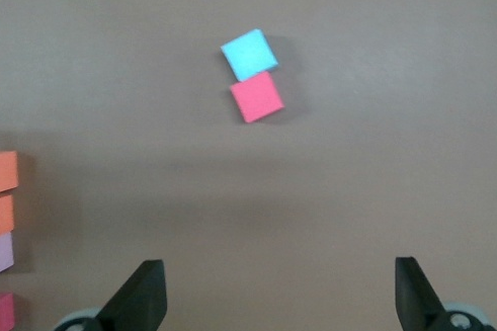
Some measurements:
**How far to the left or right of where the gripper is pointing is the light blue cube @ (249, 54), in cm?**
7.0 cm left to line up with the light blue cube @ (249, 54).

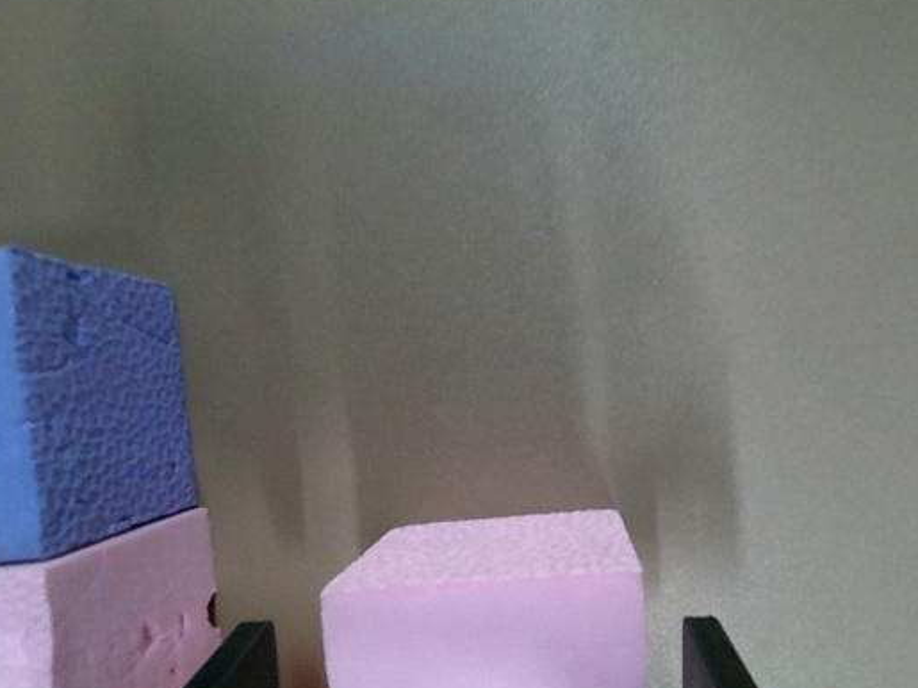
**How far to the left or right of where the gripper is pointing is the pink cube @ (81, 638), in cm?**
7.8 cm left to line up with the pink cube @ (81, 638).

